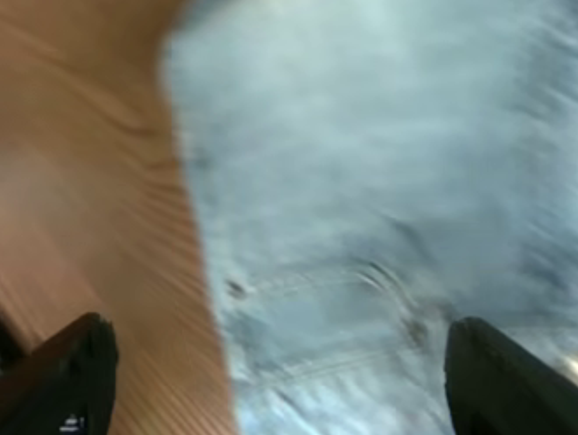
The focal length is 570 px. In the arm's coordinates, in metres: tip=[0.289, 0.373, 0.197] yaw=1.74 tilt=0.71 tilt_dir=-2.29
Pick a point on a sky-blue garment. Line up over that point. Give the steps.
Sky-blue garment: pixel (503, 69)
Spot straight below the gripper: (481, 249)
Gap right in the image ≈ 0.013 m
Gap up in the image ≈ 0.087 m
Image right, in the arm's axes = (cos(yaw), sin(yaw)) = (cos(1.74), sin(1.74)) = (-0.168, 0.986)
Image up, in the arm's axes = (-sin(yaw), cos(yaw)) = (-0.986, -0.168)
Move = gap right · image right + gap up · image up = 0.013 · (-0.168, 0.986) + 0.087 · (-0.986, -0.168) = (-0.088, -0.002) m
New position = tip + move = (0.289, 0.373) + (-0.088, -0.002) = (0.201, 0.371) m
Distance to move = √((-0.088)² + (-0.002)²) = 0.088 m
Lined up to begin with (within 0.02 m)? 0.088 ≥ 0.02, so no
